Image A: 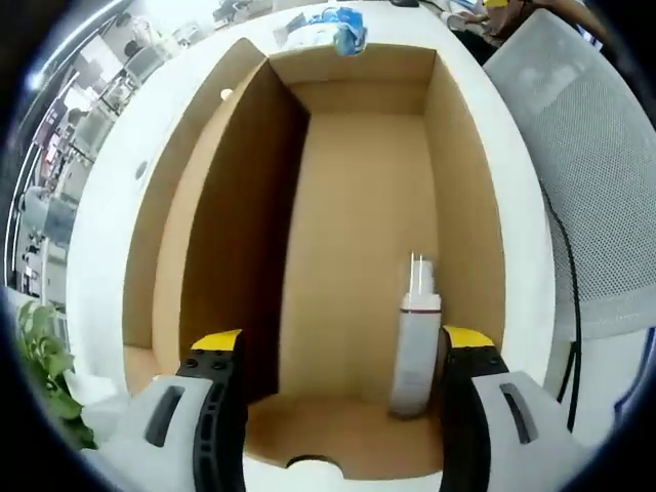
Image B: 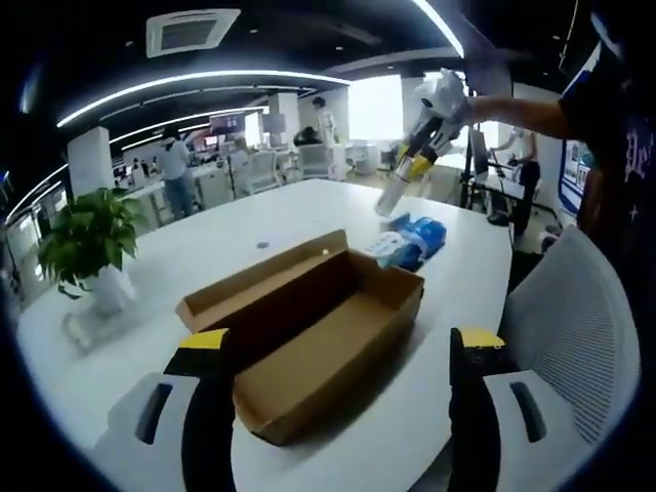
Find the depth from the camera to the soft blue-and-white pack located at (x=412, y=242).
46.4 centimetres
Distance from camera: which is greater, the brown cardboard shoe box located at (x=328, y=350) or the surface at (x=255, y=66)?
the surface at (x=255, y=66)
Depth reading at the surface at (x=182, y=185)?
209.3 centimetres
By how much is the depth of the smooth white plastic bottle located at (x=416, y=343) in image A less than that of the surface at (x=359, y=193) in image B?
89.7 centimetres
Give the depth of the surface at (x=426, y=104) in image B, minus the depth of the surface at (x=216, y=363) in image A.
20.6 centimetres
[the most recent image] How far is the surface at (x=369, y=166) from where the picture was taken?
486.4 centimetres
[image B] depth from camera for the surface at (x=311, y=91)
556.7 centimetres
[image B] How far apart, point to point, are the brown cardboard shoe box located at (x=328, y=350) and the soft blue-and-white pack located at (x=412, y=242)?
29.3 centimetres
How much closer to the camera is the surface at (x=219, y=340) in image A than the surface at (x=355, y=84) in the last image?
477.5 centimetres
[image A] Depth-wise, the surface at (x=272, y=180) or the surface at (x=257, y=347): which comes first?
the surface at (x=257, y=347)
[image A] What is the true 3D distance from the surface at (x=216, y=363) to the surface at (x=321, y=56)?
22.4 centimetres
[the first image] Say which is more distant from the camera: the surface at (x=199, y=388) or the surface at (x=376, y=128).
the surface at (x=376, y=128)
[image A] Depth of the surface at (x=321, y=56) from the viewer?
13.9 centimetres
